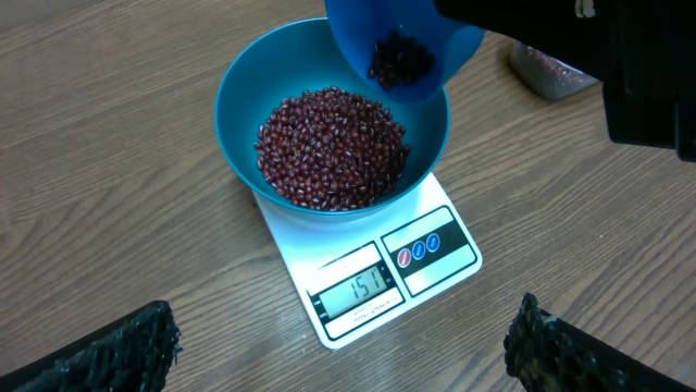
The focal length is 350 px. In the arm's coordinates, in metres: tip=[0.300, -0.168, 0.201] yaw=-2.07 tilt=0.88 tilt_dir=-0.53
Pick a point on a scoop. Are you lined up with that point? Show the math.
Scoop: pixel (363, 20)
Where the gripper would land, going straight down: (336, 344)
Gap right in the image ≈ 0.010 m
Gap up in the image ≈ 0.175 m
Image right, in the arm's axes = (cos(yaw), sin(yaw)) = (cos(-2.07), sin(-2.07)) = (-0.479, -0.878)
Image up, in the arm's axes = (-sin(yaw), cos(yaw)) = (0.878, -0.479)
Move = gap right × image right + gap up × image up = 0.010 × (-0.479, -0.878) + 0.175 × (0.878, -0.479) = (0.149, -0.093) m
New position = tip + move = (0.300, -0.168) + (0.149, -0.093) = (0.449, -0.261) m
Distance to move = √(0.149² + (-0.093)²) = 0.176 m
Lined up (within 0.02 m)? 0.176 ≥ 0.02, so no
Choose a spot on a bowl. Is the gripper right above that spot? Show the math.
Bowl: pixel (290, 63)
Where the gripper would land, going straight down: (336, 344)
Gap right in the image ≈ -0.044 m
Gap up in the image ≈ 0.217 m
Image right, in the arm's axes = (cos(yaw), sin(yaw)) = (cos(-2.07), sin(-2.07)) = (-0.479, -0.878)
Image up, in the arm's axes = (-sin(yaw), cos(yaw)) = (0.878, -0.479)
Move = gap right × image right + gap up × image up = -0.044 × (-0.479, -0.878) + 0.217 × (0.878, -0.479) = (0.212, -0.065) m
New position = tip + move = (0.300, -0.168) + (0.212, -0.065) = (0.512, -0.233) m
Distance to move = √(0.212² + (-0.065)²) = 0.222 m
Lined up (within 0.02 m)? 0.222 ≥ 0.02, so no
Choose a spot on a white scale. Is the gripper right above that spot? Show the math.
White scale: pixel (371, 262)
Where the gripper would land, going straight down: (336, 344)
Gap right in the image ≈ 0.028 m
Gap up in the image ≈ 0.062 m
Image right, in the arm's axes = (cos(yaw), sin(yaw)) = (cos(-2.07), sin(-2.07)) = (-0.479, -0.878)
Image up, in the arm's axes = (-sin(yaw), cos(yaw)) = (0.878, -0.479)
Move = gap right × image right + gap up × image up = 0.028 × (-0.479, -0.878) + 0.062 × (0.878, -0.479) = (0.041, -0.054) m
New position = tip + move = (0.300, -0.168) + (0.041, -0.054) = (0.341, -0.222) m
Distance to move = √(0.041² + (-0.054)²) = 0.068 m
Lined up (within 0.02 m)? 0.068 ≥ 0.02, so no
